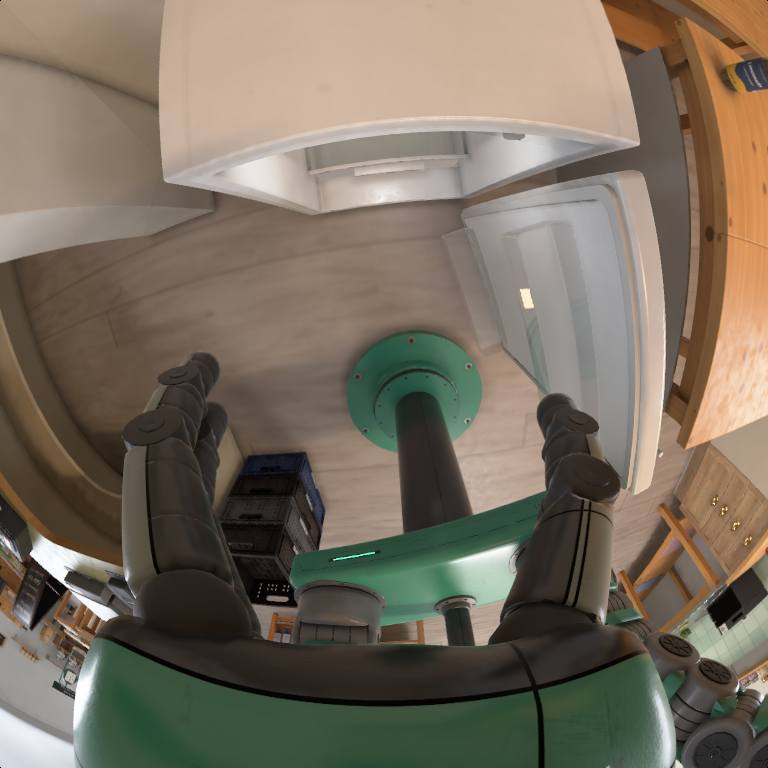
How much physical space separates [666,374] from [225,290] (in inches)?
56.10

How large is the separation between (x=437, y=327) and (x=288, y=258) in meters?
0.604

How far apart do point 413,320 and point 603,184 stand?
92.0 cm

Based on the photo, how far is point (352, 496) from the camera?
5.130ft

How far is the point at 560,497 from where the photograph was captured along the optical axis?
7.1 cm

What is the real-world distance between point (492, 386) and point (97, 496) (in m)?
1.917

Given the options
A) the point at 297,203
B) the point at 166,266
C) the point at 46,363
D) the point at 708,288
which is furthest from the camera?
the point at 46,363

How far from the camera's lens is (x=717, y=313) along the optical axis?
36.6cm

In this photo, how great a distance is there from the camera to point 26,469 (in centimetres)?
95.7

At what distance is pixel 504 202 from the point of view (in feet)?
1.936

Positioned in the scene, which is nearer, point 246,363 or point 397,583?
point 397,583

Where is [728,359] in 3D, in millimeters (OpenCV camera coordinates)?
(695, -49, 394)

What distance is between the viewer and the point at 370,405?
4.219 feet

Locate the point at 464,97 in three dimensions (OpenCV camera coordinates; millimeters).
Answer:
(78, -278, 224)

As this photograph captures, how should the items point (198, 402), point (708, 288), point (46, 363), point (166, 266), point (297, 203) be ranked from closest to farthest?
point (198, 402) → point (708, 288) → point (297, 203) → point (166, 266) → point (46, 363)

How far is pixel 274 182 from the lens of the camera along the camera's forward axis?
50.5cm

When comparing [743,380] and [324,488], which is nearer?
[743,380]

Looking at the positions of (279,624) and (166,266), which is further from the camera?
(279,624)

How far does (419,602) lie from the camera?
54.8 cm

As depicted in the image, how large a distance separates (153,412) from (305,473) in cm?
141.9

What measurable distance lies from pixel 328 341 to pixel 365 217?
0.478m

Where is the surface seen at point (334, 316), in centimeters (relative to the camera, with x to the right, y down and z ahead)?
(-18.2, -24.9, 117.7)

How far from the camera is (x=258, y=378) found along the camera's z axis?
1.281 metres
